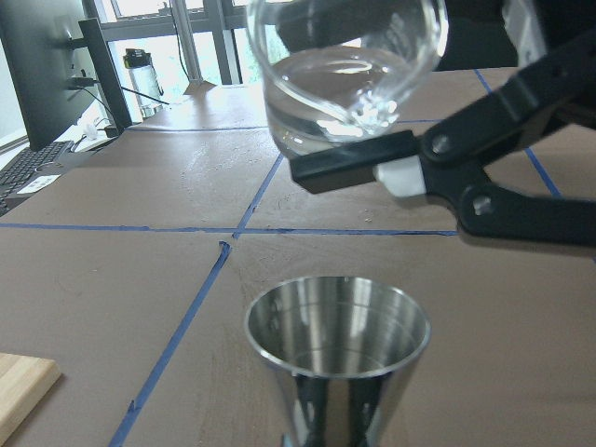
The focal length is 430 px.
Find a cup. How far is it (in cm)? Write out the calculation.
Position in the image: (342, 62)
Endpoints: (263, 79), (423, 79)
Span in pixels = 423 - 263 = 160 px
Actual span ≈ 5.0 cm
Distance = focal length * actual span / span in pixels = 430 * 5.0 / 160 = 13.4 cm
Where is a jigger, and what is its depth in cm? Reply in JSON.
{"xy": [340, 342], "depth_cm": 20.7}
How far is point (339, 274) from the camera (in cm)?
46.1
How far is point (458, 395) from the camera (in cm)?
32.3
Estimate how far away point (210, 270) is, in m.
0.494
